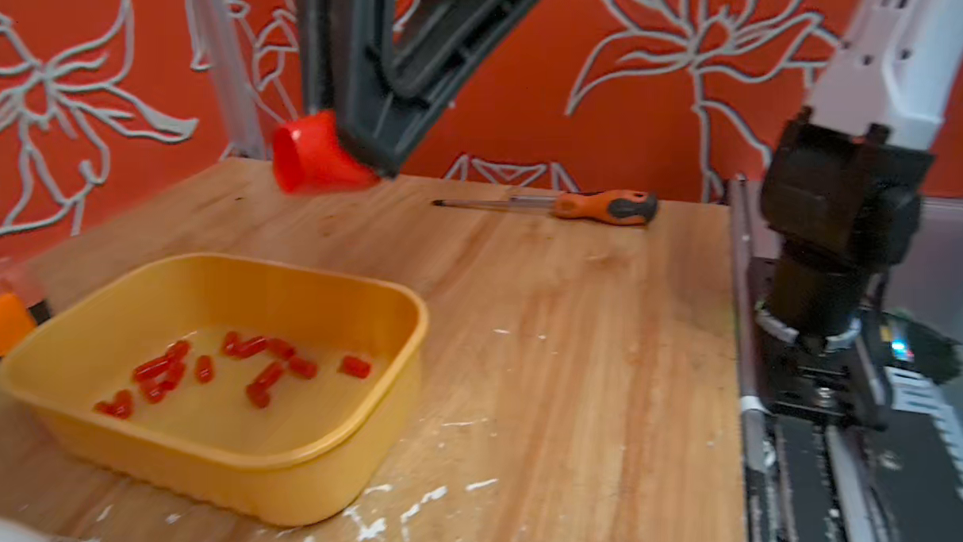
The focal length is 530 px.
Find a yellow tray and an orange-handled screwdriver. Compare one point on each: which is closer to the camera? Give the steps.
Yellow tray: pixel (281, 463), depth: about 25.1 cm
Orange-handled screwdriver: pixel (625, 208), depth: about 56.5 cm
Depths: 25.1 < 56.5
Answer: yellow tray
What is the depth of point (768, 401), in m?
0.36
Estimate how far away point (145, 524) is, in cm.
30.3
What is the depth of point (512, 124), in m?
0.74
